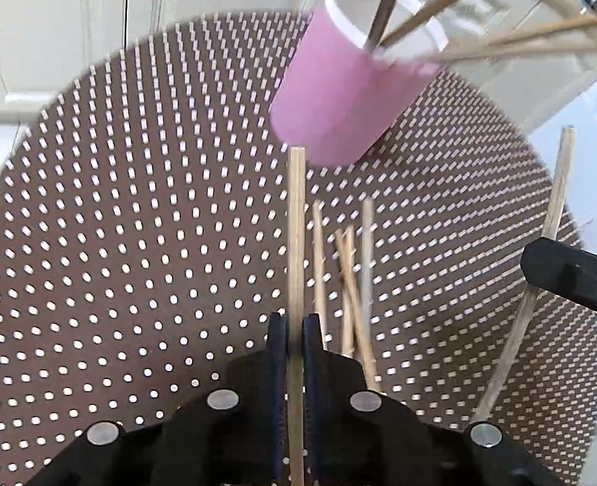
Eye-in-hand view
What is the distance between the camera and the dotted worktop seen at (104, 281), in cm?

19.4 centimetres

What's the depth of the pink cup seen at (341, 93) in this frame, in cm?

20.8 centimetres

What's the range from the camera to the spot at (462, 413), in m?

0.239 metres

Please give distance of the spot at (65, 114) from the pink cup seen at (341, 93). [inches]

7.2 inches

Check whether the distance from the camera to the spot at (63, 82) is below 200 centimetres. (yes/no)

yes

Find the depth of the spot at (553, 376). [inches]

11.1 inches

